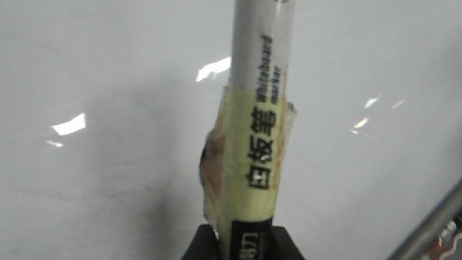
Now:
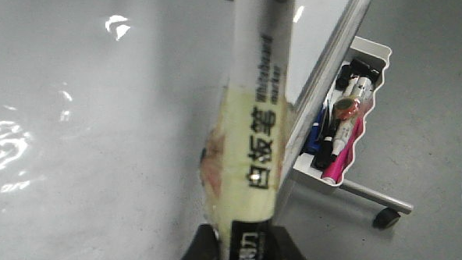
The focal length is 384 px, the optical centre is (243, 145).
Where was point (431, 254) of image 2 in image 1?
out of view
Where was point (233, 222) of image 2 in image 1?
moved
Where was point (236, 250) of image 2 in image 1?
moved
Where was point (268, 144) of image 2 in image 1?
moved
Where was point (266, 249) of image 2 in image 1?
on the gripper
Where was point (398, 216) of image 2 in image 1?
out of view
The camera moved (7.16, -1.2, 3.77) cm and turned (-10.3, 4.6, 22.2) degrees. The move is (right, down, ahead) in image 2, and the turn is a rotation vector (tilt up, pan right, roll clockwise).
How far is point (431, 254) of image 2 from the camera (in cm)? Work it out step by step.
Same point in image 1: out of view, so can't triangulate
Depth: about 109.5 cm
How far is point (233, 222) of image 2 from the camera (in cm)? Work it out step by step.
Same point in image 1: it moved, so can't triangulate
Depth: about 10.0 cm
